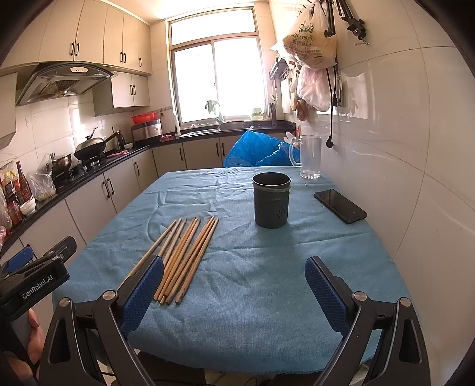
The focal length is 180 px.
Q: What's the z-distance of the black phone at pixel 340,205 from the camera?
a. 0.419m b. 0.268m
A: a.
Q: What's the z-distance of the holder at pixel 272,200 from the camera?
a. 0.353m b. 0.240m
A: a.
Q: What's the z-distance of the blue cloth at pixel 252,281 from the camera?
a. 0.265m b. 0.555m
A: a.
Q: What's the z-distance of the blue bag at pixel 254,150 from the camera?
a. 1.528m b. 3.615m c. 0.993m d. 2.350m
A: c.
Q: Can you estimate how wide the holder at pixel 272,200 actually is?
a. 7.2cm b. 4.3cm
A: a.
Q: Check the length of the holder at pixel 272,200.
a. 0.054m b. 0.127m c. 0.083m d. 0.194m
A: b.
